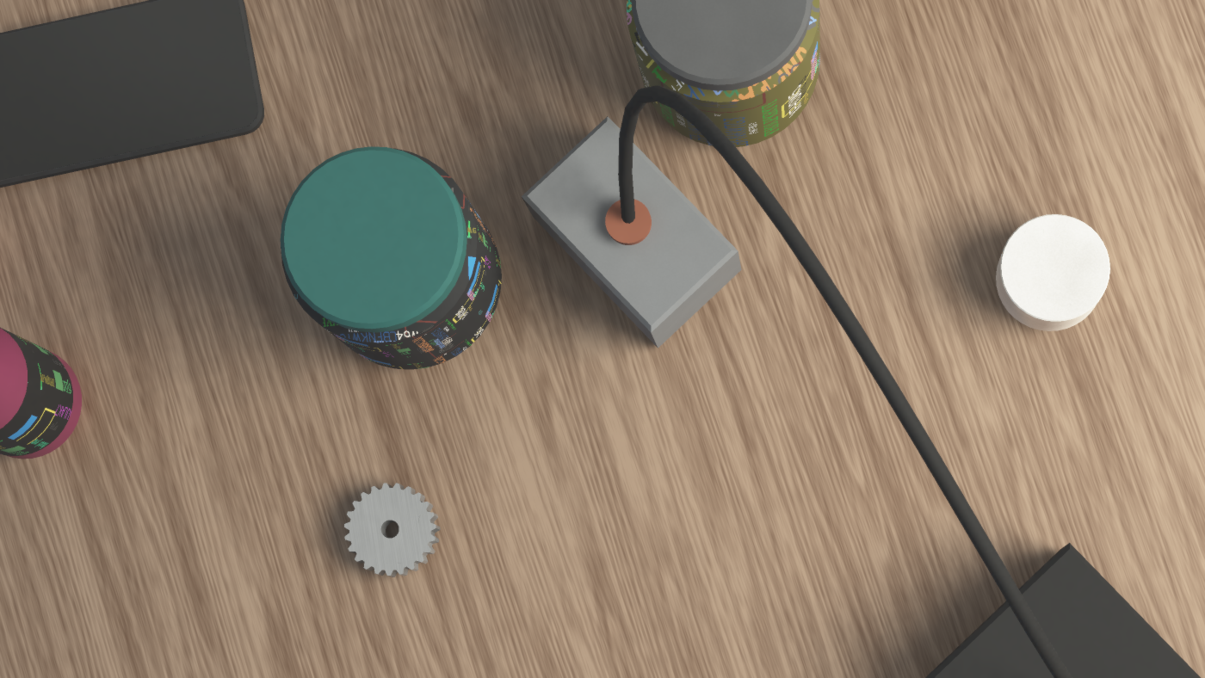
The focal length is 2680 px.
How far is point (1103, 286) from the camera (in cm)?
119.4
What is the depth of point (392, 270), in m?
1.134
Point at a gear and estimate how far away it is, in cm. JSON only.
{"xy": [376, 522], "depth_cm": 122.4}
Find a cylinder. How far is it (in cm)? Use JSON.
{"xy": [1053, 272], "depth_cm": 119.7}
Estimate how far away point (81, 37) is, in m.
1.273
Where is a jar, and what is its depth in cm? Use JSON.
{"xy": [390, 257], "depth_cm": 113.5}
